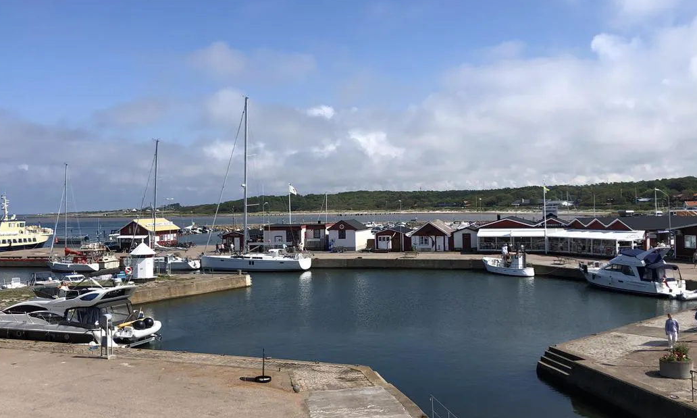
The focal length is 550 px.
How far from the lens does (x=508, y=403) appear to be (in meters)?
16.5

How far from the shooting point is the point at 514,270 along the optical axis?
43.8m

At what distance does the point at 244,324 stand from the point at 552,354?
1601cm

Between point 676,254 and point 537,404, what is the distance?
119 ft

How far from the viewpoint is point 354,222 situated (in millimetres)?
62776

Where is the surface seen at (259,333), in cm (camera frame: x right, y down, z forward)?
(-431, 607, 2655)

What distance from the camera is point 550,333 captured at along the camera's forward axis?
25.5 metres

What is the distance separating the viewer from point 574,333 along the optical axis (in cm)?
2541

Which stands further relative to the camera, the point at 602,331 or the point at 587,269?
the point at 587,269

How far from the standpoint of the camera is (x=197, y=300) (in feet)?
119

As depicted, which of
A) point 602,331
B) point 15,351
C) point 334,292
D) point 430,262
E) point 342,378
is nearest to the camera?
point 342,378

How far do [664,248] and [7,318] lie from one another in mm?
36112

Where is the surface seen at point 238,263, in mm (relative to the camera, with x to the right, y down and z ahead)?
(-10327, 5137, 51265)

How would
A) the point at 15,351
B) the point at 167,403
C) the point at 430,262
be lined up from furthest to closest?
1. the point at 430,262
2. the point at 15,351
3. the point at 167,403

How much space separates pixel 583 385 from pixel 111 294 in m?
18.6

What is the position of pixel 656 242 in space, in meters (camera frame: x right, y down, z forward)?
(27.01, 2.99, 48.64)

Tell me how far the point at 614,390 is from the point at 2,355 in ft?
61.1

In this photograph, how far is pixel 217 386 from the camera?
45.8ft

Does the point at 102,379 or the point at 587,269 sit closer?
the point at 102,379

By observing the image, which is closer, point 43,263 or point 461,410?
point 461,410

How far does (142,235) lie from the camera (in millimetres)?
70379

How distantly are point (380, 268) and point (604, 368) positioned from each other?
35175mm

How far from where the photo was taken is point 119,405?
12316 mm
